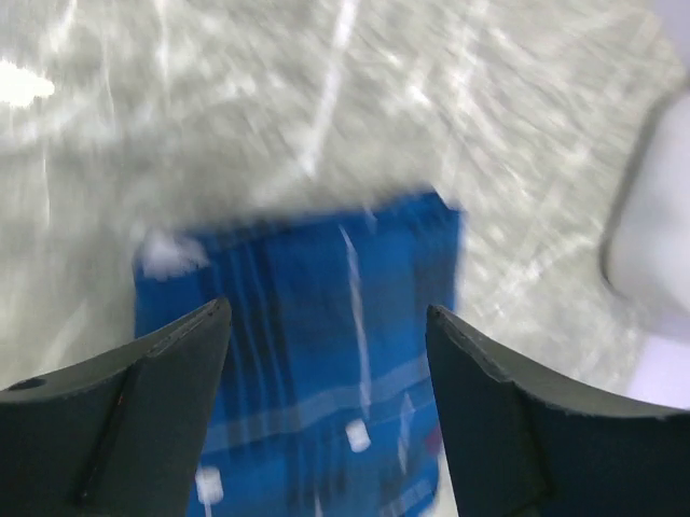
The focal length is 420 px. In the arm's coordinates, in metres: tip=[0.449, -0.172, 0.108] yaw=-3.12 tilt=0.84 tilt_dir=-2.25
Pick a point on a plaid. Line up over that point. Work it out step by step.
Plaid: pixel (329, 293)
Going straight down, the gripper lands at: (251, 266)
Gap right in the picture ~ 0.040 m
Gap up in the picture ~ -0.020 m
Picture right, in the arm's axes = (cos(yaw), sin(yaw)) = (cos(-3.12), sin(-3.12)) = (-1.000, -0.022)
Picture up, in the arm's axes = (-sin(yaw), cos(yaw)) = (0.022, -1.000)
Move = gap right * picture right + gap up * picture up = 0.040 * (-1.000, -0.022) + (-0.020) * (0.022, -1.000) = (-0.040, 0.019) m
Goal = tip + move = (0.449, -0.172) + (-0.040, 0.019) = (0.409, -0.153) m
Distance to move = sqrt((-0.040)**2 + 0.019**2) = 0.044 m
Lined up already (within 0.02 m)? 0.044 >= 0.02, so no
